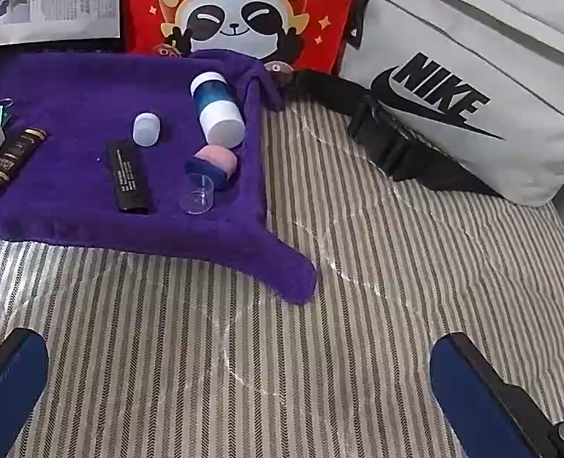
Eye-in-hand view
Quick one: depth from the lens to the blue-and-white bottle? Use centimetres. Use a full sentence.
Measured from the camera, the blue-and-white bottle is 37.5 cm away.
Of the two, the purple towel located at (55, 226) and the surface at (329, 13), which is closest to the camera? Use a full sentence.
Between the purple towel located at (55, 226) and the surface at (329, 13), the one more in the foreground is the purple towel located at (55, 226).
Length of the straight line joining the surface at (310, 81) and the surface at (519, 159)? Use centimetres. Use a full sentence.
As the crow flies, the surface at (310, 81) to the surface at (519, 159) is 22.6 cm.
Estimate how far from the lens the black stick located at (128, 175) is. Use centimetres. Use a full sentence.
The depth of the black stick located at (128, 175) is 34.5 cm.
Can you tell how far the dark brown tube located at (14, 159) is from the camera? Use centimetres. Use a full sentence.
Seen from the camera, the dark brown tube located at (14, 159) lies at a depth of 33.7 cm.
